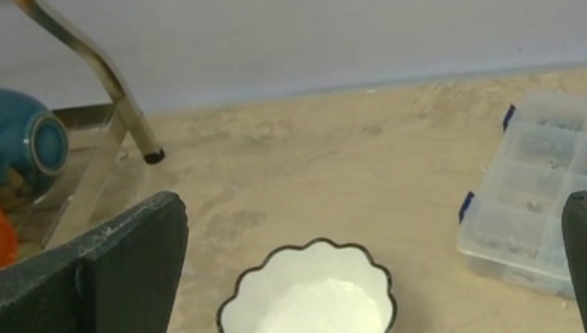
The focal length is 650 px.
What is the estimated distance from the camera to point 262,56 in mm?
785

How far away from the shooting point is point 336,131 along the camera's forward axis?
28.09 inches

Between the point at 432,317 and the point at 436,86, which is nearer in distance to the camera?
the point at 432,317

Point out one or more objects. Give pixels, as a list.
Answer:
- clear plastic compartment box [563,191]

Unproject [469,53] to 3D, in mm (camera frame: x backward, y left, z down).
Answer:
(-734, -206, -132)

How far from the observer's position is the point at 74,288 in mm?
102

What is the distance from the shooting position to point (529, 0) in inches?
26.62

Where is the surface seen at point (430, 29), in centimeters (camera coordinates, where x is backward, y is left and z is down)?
(-72.1, -15.6, -15.6)

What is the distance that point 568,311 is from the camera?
48.8 centimetres

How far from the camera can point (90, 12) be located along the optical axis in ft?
2.570

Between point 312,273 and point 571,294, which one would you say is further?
point 312,273

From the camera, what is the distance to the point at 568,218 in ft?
0.467

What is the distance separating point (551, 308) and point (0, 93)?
1.761ft

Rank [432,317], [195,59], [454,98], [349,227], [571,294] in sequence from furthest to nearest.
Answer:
[195,59], [454,98], [349,227], [432,317], [571,294]

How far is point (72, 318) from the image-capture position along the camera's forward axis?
0.335 feet

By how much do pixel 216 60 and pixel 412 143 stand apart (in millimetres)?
274

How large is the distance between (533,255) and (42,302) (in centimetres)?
45.9

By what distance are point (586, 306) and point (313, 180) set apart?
0.540 metres
